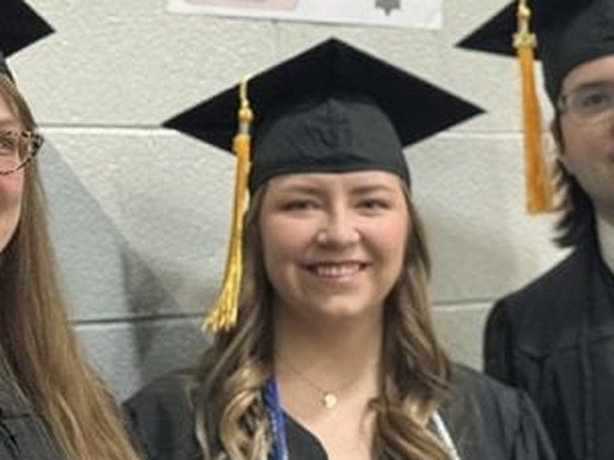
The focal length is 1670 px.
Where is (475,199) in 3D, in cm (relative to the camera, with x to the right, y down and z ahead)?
(29, -5, 297)

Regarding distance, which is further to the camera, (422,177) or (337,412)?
(422,177)

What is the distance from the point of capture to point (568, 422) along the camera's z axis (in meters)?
2.56

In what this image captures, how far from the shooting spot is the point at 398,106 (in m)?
2.44

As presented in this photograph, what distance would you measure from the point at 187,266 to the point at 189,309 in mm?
68

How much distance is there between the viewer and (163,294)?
103 inches

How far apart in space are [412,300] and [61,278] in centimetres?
50

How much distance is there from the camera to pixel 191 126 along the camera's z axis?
7.84ft

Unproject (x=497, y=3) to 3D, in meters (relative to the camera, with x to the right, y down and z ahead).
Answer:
(0.33, -0.40, 2.97)

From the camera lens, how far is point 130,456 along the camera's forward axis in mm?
2085

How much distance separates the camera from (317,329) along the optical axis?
2.35 metres

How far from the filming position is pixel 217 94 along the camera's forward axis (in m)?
2.50

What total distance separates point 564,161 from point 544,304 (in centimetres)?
23

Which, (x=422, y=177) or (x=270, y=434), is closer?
(x=270, y=434)

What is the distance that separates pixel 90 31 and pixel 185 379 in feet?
1.80

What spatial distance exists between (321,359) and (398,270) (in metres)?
0.17

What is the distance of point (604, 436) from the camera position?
8.27 feet

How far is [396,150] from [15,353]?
24.3 inches

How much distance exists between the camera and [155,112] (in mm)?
2551

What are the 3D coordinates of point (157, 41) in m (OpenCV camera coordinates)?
(-0.23, -0.29, 2.55)
